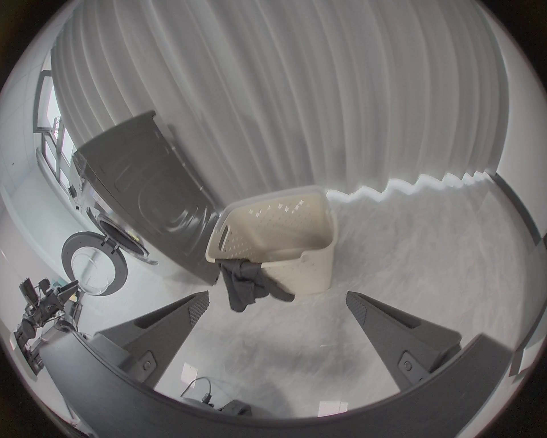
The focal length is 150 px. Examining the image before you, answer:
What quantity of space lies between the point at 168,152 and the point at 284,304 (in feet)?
2.747

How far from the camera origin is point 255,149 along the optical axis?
0.773 m

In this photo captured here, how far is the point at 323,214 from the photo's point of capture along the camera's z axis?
1.644 ft

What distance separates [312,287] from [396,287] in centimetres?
35.0

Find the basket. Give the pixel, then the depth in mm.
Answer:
[285,239], 690 mm

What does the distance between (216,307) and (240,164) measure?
0.773 m

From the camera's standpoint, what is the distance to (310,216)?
555 mm

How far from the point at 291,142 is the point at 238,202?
0.400 metres

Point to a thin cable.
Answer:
(209,383)

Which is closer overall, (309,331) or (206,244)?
(309,331)

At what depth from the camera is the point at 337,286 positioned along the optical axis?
0.544 m

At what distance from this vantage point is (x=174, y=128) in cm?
61.0

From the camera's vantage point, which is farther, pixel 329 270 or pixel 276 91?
pixel 276 91

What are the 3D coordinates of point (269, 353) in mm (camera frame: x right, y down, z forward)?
(-15, 514, 440)

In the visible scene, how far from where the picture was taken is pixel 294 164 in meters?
0.756

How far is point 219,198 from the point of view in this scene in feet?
3.106

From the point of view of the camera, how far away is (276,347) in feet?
1.485

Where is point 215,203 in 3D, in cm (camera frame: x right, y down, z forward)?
(-35.2, -9.1, 86.6)

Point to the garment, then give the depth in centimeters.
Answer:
[245,281], 39.7 centimeters

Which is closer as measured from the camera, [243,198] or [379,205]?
[379,205]
